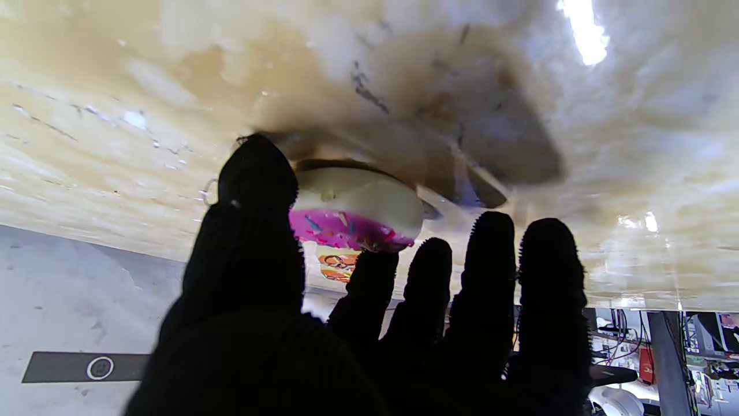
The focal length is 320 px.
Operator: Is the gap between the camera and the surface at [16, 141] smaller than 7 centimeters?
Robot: no
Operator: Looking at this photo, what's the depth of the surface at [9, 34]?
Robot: 7.6 centimeters
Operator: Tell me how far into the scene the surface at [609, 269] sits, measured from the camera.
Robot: 20.7 centimeters
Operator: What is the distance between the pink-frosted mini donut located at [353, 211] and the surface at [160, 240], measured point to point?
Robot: 31.2 centimeters
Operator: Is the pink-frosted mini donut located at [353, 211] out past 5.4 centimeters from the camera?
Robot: yes
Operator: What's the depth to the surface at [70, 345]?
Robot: 43.7 centimeters
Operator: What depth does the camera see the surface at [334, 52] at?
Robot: 6.9 centimeters
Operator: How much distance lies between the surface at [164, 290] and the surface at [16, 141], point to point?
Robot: 46.8 centimeters
